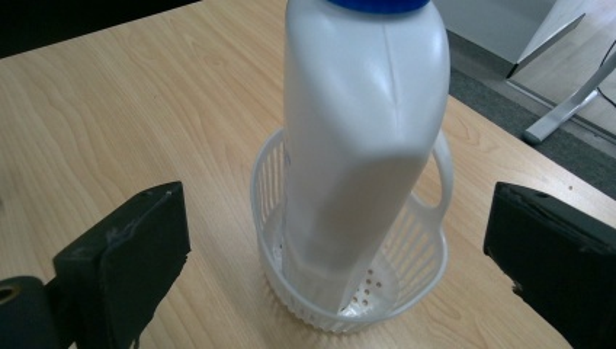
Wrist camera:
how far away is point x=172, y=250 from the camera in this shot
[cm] 7.9 centimeters.
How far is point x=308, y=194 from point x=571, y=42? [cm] 215.0 centimeters.
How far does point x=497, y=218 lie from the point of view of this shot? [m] 0.084 meters.
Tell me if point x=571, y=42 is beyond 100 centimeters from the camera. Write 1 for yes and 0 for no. 1
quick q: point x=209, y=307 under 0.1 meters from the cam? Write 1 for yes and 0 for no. 0
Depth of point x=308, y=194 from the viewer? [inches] 4.7 inches.
